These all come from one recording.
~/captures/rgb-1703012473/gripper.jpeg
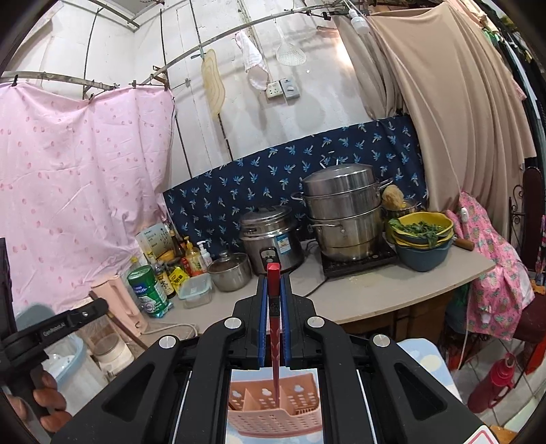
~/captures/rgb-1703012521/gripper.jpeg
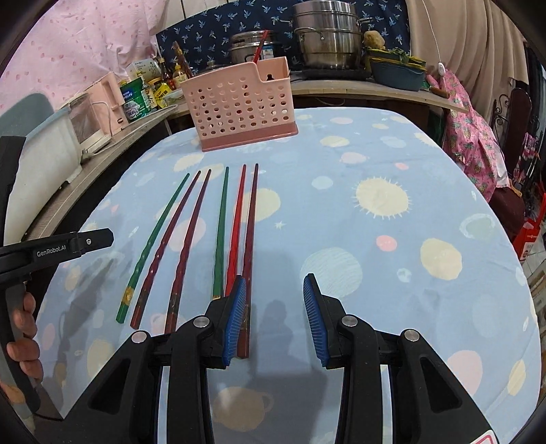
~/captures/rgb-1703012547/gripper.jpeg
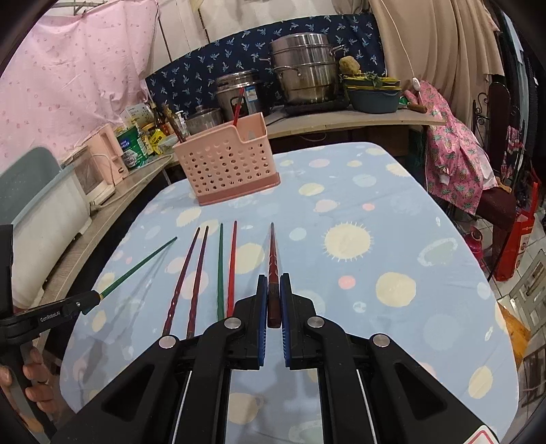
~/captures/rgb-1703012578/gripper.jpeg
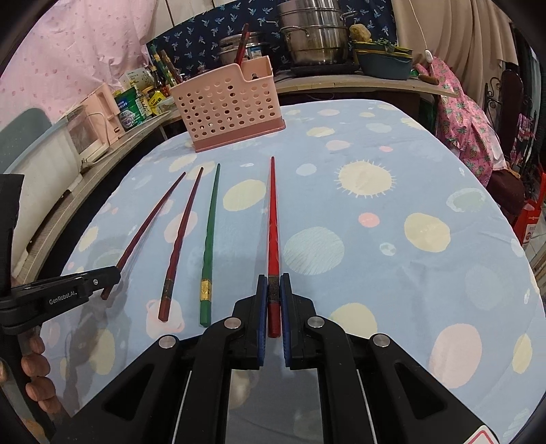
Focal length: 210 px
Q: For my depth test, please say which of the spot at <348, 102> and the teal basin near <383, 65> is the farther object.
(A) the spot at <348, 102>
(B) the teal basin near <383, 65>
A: (B)
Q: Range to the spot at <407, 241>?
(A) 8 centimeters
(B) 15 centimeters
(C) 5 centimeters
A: (B)
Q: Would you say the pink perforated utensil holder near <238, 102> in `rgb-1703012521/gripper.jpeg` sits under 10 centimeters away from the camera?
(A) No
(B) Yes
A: (A)
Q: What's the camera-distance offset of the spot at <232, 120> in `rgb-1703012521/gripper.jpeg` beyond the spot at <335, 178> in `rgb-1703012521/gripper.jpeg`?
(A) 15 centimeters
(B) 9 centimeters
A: (B)
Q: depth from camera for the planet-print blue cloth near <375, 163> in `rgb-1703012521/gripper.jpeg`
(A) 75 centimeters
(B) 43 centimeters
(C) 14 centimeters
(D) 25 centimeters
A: (D)
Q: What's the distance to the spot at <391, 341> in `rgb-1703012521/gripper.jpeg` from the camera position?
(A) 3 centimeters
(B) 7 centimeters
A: (B)
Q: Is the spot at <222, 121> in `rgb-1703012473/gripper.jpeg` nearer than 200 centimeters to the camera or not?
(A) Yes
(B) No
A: (A)
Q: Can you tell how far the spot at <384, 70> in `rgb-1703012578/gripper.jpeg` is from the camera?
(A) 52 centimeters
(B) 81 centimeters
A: (A)
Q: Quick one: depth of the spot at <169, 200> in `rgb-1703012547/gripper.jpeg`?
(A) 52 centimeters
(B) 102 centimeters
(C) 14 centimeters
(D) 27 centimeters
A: (A)
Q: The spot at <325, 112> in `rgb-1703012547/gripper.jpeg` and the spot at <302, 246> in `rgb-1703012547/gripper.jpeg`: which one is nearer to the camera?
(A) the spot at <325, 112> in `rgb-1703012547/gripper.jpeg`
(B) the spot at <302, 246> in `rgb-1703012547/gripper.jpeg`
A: (B)
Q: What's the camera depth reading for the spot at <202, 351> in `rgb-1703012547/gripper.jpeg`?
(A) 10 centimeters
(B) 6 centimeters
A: (B)
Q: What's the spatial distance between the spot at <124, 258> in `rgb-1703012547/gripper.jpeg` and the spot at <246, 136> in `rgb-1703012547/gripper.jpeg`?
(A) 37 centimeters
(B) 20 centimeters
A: (A)
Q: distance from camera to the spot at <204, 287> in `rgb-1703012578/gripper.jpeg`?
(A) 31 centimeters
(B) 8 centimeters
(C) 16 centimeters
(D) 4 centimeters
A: (C)
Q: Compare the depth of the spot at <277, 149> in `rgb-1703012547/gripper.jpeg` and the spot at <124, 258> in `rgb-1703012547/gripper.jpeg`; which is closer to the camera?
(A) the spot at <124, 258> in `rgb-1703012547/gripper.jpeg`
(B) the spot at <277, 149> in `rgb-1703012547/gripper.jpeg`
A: (A)
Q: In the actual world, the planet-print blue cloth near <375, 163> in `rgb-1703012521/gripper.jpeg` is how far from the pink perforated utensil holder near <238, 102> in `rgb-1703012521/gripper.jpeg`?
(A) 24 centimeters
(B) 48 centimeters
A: (A)
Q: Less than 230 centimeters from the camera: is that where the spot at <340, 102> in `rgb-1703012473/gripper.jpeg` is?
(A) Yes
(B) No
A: (A)
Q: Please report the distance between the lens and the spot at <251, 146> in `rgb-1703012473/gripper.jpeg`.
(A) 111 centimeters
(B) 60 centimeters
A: (A)
